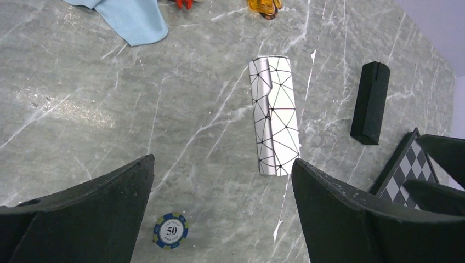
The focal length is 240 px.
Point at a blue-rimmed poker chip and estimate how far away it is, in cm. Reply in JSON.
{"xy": [171, 227], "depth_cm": 27.1}
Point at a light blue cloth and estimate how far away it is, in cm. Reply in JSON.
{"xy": [132, 16], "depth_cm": 26.4}
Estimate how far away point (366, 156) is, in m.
0.47
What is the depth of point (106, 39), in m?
0.25
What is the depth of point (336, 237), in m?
0.09
